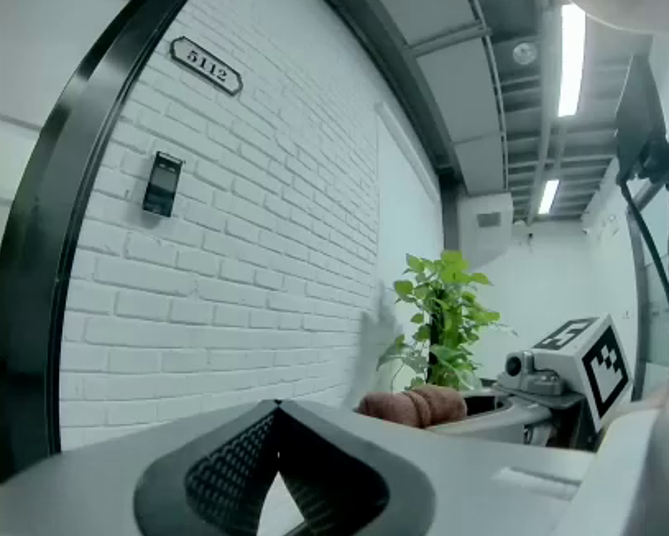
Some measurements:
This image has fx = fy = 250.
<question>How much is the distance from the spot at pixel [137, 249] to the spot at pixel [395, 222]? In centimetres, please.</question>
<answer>approx. 170.6 cm</answer>
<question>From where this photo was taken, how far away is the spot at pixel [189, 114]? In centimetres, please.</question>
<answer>approx. 55.6 cm</answer>
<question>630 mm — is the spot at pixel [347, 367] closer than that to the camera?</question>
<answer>no</answer>
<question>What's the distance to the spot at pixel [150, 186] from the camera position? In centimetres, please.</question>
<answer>approx. 44.9 cm</answer>
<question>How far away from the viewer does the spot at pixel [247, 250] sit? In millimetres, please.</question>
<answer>approx. 712 mm</answer>
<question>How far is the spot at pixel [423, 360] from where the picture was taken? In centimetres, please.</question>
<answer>approx. 123.1 cm</answer>
